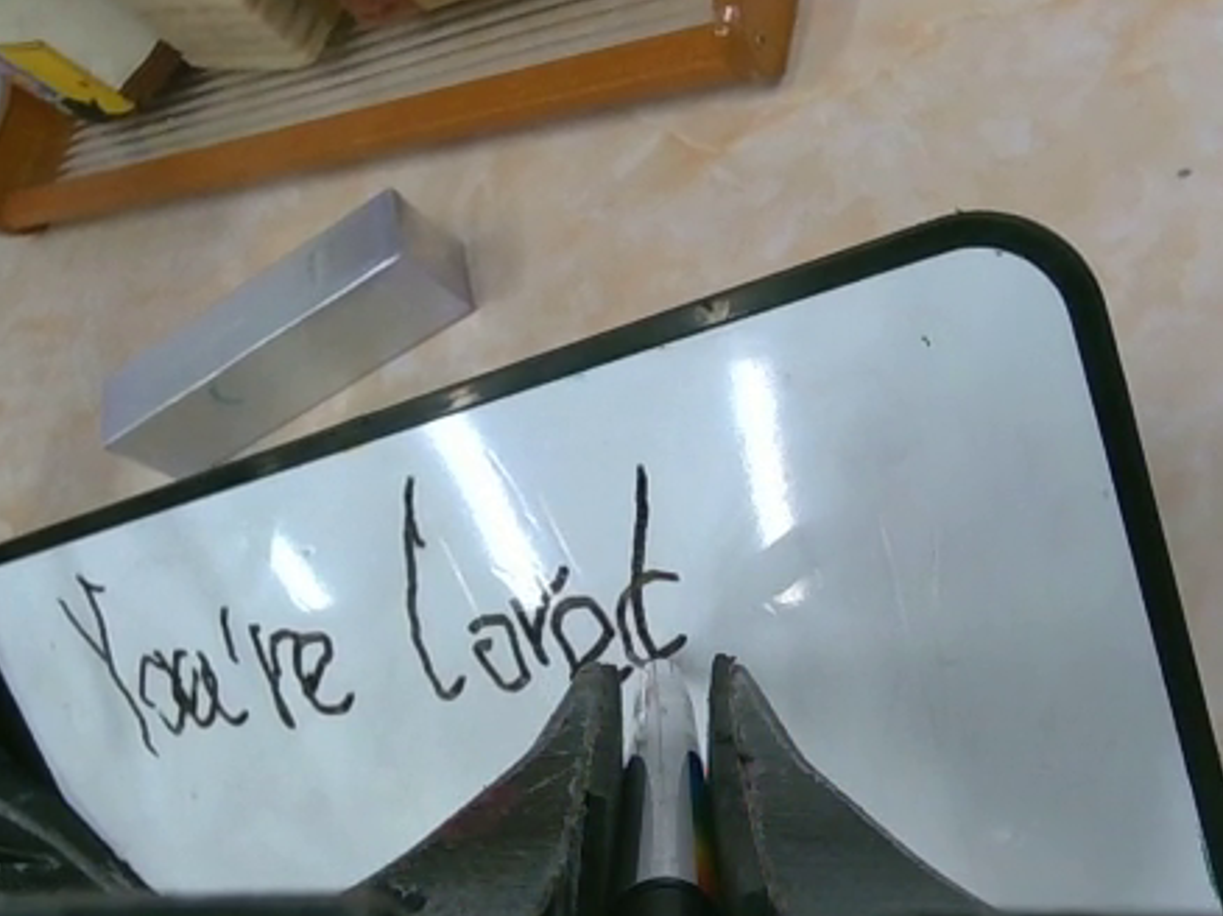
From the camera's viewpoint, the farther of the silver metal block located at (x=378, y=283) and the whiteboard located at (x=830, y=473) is the silver metal block.
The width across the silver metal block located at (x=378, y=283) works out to 5.3 cm.
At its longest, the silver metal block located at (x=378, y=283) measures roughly 17.2 cm.
